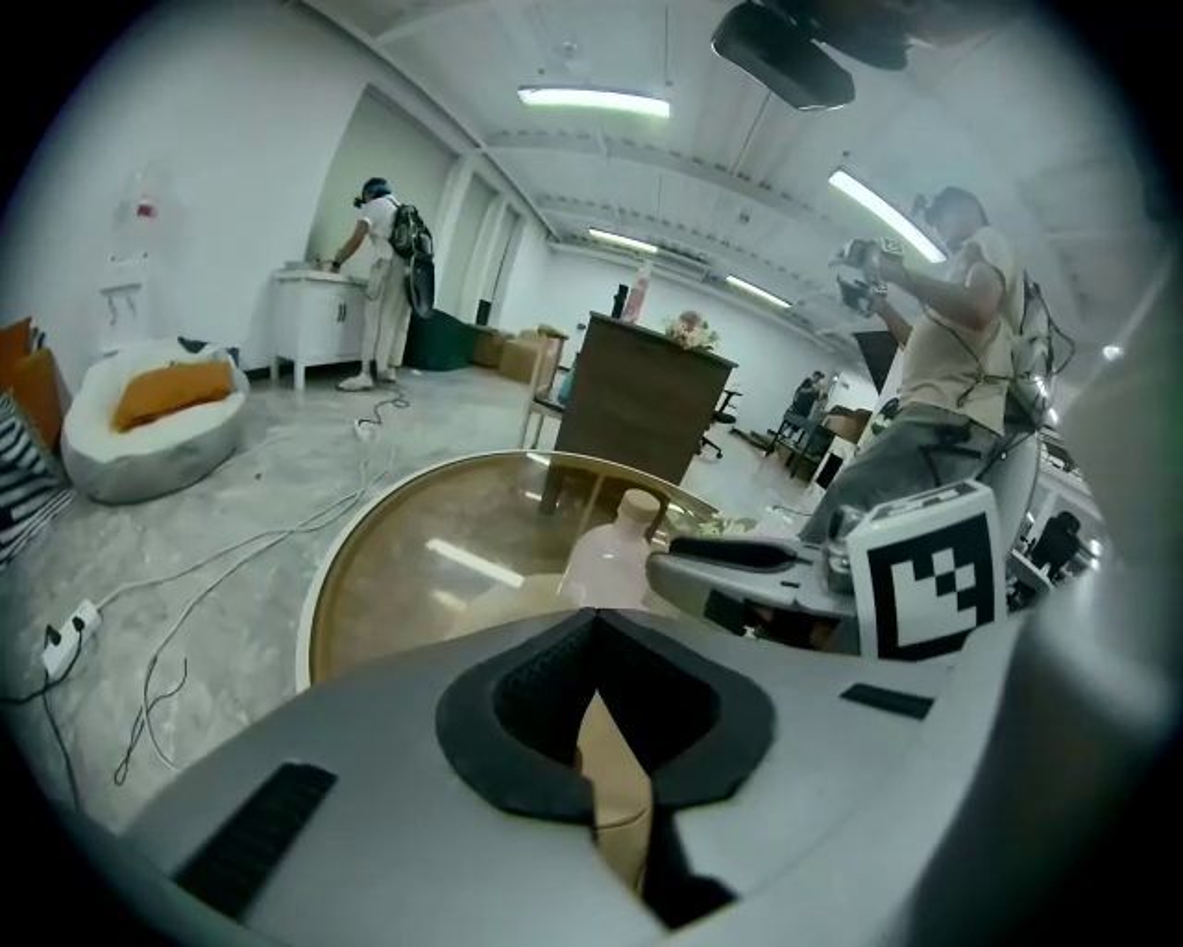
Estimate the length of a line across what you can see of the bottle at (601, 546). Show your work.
Physical span ≈ 6.5 cm
Edges: (575, 543), (649, 552)
Span in pixels = √((649 − 575)² + (552 − 543)²) = 75 px
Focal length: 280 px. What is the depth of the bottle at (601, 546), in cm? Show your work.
Distance from the camera = focal length × physical span / span in pixels = 280 × 6.5 / 75 = 24.3 cm
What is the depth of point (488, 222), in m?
3.006
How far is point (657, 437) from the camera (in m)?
0.914
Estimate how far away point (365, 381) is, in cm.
163.2
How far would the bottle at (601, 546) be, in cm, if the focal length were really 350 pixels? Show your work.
Distance from the camera = focal length × physical span / span in pixels = 350 × 6.5 / 75 = 30.3 cm
